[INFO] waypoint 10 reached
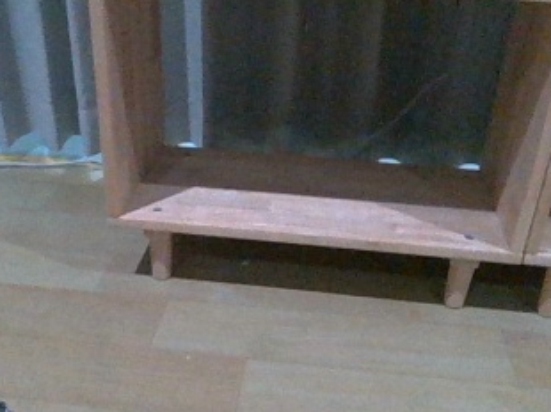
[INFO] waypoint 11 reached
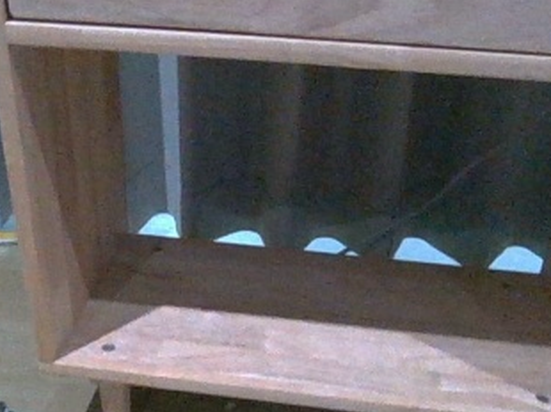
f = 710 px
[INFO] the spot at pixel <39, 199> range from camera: 64 cm
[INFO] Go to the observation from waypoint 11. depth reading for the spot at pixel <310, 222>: 101 cm
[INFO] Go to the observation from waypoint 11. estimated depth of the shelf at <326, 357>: 75 cm
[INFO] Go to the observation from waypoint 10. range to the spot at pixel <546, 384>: 94 cm
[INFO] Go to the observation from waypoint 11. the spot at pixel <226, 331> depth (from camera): 78 cm
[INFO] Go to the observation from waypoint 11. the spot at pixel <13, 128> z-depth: 58 cm
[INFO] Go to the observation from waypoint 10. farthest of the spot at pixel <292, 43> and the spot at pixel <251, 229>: the spot at pixel <292, 43>
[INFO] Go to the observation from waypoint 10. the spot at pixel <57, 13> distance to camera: 137 cm
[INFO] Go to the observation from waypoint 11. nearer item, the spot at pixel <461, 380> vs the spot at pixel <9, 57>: the spot at pixel <9, 57>
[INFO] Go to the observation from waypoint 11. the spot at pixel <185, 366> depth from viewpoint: 72 cm
